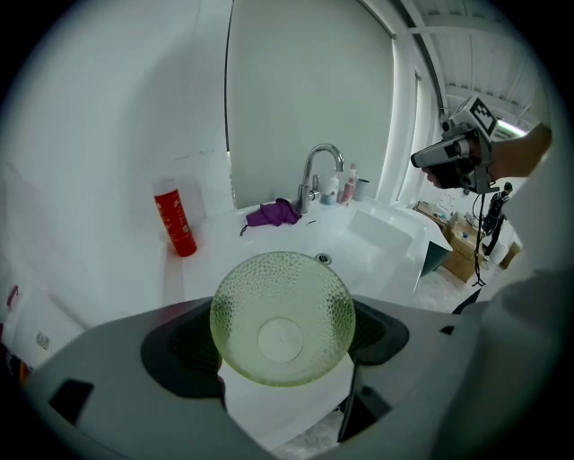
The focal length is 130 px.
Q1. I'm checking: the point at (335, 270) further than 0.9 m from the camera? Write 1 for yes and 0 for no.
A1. 0

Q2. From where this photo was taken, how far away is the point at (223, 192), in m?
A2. about 0.400 m

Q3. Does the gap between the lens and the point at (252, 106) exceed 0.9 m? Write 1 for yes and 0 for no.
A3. 0

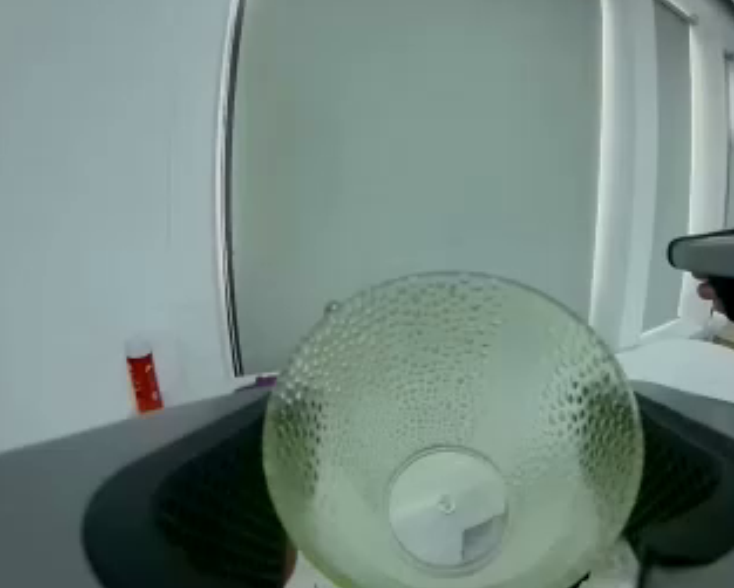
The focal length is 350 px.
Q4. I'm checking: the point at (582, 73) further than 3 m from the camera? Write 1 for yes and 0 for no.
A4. 0

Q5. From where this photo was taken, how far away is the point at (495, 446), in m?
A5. about 0.104 m

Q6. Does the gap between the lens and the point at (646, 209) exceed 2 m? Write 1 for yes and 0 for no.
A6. 0

